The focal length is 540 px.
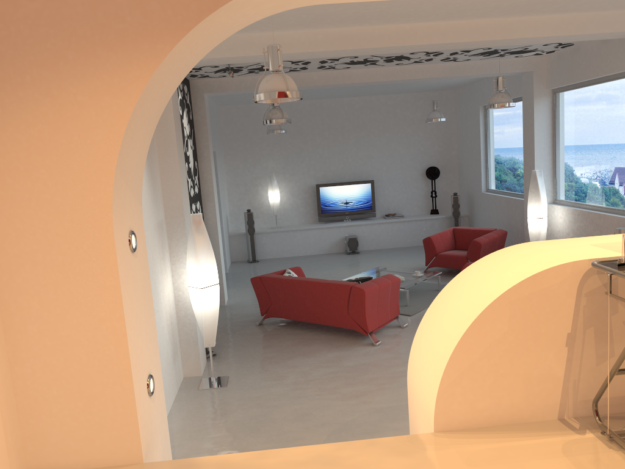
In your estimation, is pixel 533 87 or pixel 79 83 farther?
pixel 533 87

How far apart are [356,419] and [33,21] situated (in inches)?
150

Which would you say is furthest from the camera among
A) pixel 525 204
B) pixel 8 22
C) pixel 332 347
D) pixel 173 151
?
pixel 525 204

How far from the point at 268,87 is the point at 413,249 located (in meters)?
8.64

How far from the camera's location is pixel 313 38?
17.9 feet

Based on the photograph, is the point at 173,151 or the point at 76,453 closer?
the point at 76,453

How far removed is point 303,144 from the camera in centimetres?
1261

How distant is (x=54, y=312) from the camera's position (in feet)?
7.42

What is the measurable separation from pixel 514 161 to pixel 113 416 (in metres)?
9.30

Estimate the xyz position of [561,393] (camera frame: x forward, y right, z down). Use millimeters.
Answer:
(2469, 1134, 725)

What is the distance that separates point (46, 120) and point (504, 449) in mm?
2310

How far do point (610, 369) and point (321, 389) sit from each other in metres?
3.24

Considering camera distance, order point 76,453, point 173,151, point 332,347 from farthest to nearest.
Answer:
1. point 332,347
2. point 173,151
3. point 76,453

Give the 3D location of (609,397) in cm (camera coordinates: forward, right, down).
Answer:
(249, 137, 75)

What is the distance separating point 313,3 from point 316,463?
6.88ft

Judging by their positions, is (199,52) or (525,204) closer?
(199,52)

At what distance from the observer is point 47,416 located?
91.4 inches

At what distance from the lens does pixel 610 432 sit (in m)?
2.28

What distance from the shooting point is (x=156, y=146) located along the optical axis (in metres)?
5.48

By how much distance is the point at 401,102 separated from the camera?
12.6 metres

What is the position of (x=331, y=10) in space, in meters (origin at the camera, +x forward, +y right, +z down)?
(4.69, 0.17, -1.94)

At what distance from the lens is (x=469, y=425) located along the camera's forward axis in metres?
2.46

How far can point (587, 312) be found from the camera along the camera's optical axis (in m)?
2.42
